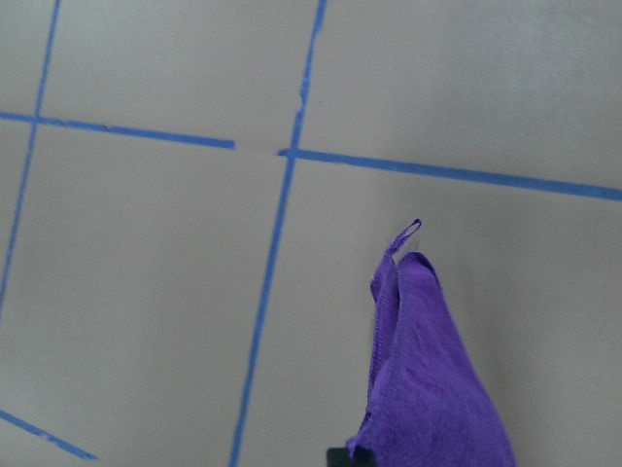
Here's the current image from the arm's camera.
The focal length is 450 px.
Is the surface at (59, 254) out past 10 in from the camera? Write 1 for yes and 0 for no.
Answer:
1
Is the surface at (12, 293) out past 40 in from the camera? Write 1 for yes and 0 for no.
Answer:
0
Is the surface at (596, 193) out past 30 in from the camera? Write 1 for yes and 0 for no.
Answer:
0
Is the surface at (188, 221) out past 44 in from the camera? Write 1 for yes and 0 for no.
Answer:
0
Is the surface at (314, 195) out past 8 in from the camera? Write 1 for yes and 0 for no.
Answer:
1
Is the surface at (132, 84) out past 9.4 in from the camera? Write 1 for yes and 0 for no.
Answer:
1
